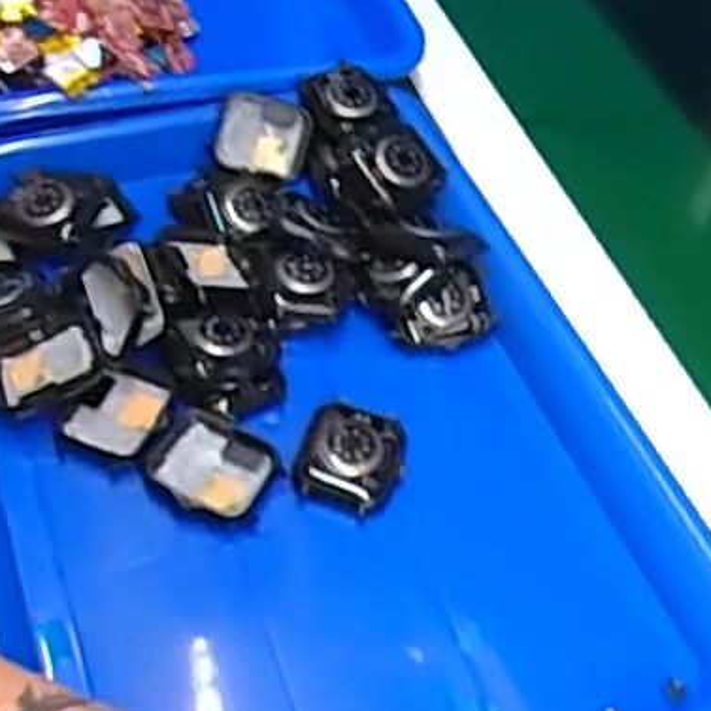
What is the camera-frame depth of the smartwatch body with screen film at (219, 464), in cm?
44.2
